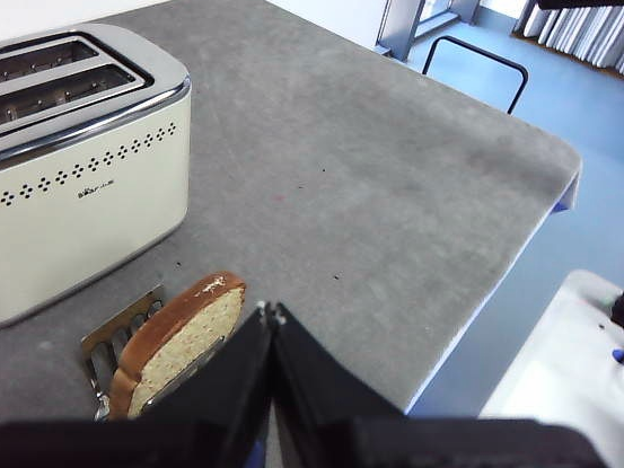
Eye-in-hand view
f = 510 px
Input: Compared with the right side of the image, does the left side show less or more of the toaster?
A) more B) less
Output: A) more
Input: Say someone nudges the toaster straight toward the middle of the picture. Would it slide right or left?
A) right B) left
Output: A) right
